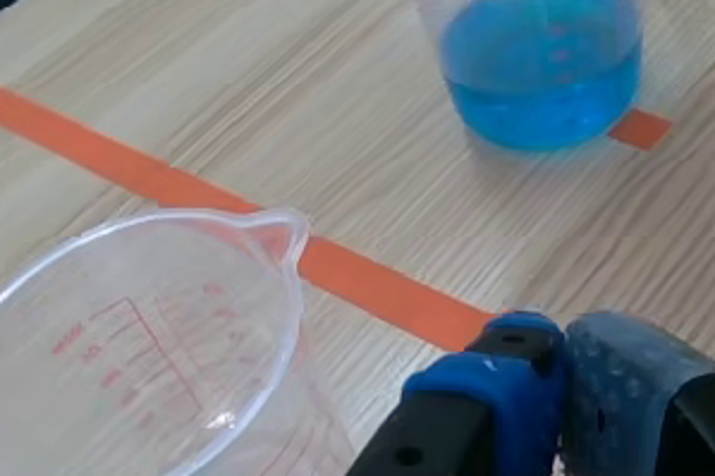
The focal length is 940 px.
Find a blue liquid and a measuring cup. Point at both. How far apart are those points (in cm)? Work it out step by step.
Blue liquid: pixel (541, 53), depth ≈ 32.6 cm
Measuring cup: pixel (132, 405), depth ≈ 28.1 cm
Difference in the image plane ≈ 17.4 cm
Depth difference = 32.6 - 28.1 = 4.5 cm
Total distance = √(difference in the image plane² + depth difference²) = √(17.4² + 4.5²) = 18.0 cm
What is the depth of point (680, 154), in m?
0.357
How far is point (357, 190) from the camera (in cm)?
38.1
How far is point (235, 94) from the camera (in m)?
0.440
